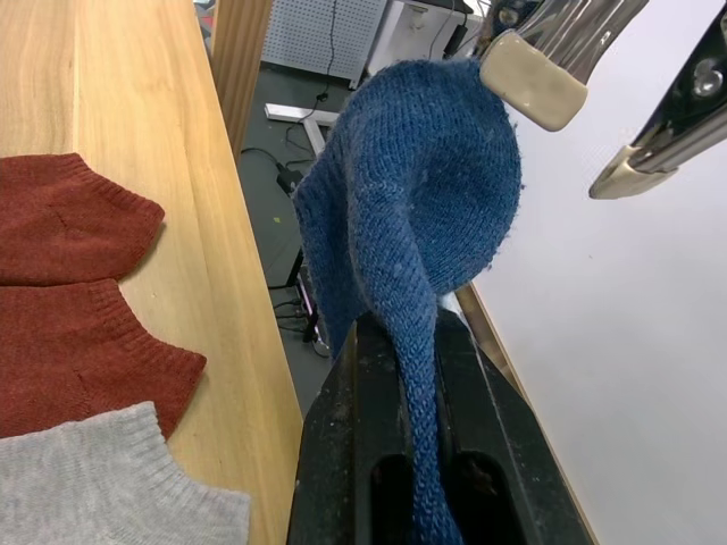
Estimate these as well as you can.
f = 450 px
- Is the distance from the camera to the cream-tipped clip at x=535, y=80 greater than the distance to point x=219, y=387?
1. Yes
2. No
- 2
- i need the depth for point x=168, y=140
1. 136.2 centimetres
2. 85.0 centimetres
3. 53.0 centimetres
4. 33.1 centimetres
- 4
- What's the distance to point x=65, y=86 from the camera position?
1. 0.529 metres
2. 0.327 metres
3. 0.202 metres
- 2
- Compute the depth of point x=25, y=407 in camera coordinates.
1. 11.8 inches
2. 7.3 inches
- 2
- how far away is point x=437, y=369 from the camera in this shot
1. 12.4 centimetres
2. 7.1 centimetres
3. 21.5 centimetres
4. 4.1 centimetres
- 2
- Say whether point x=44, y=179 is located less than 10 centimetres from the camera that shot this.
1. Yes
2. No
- 2
